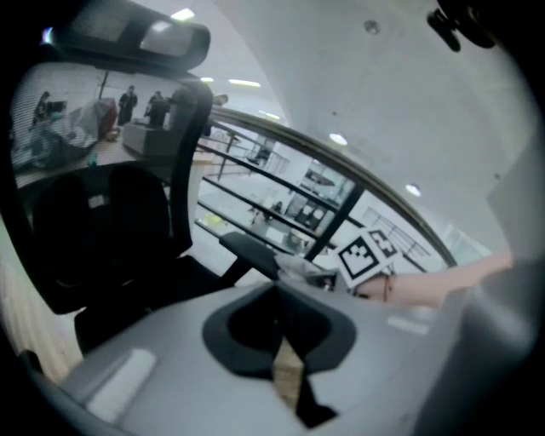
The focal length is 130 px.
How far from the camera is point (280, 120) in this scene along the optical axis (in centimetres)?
385.6

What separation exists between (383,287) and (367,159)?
18.915ft

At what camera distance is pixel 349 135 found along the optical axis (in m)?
3.52

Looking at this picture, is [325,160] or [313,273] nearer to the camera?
[313,273]

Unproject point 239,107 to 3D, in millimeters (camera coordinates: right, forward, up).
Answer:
(-1242, 3792, 4112)

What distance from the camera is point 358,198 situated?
526mm

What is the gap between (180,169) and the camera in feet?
0.93

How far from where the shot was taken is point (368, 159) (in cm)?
403.7

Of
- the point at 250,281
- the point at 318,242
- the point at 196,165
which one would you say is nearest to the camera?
the point at 196,165

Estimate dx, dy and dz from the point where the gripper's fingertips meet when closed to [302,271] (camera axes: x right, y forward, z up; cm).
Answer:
(6.5, 19.1, -7.7)

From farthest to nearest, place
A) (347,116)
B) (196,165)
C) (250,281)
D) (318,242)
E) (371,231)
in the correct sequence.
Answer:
(347,116) > (250,281) > (318,242) > (196,165) > (371,231)

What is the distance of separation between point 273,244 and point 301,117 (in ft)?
14.82

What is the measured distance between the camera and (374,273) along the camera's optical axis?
0.463 ft

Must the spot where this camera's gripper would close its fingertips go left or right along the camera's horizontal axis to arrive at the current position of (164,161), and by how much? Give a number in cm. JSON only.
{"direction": "left", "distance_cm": 26.9}

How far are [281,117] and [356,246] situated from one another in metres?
5.11

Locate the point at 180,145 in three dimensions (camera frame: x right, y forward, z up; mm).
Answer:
(-240, 261, 189)

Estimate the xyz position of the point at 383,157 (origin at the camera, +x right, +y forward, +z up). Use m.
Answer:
(3.774, 3.343, 2.115)

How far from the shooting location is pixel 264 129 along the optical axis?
0.51m

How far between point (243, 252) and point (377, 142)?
489.0 cm

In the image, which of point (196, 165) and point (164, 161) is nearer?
point (164, 161)

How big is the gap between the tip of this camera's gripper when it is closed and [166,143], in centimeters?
37.0

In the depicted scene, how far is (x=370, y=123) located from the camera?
2.52 meters

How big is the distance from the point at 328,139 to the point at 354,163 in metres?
5.18

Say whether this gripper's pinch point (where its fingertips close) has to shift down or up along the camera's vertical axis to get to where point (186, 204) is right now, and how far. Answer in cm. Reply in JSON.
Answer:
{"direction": "up", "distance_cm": 9.3}

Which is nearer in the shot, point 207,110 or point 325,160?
point 207,110

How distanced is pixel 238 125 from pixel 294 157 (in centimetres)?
545.7

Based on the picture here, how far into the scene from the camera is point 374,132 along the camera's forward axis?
2705mm
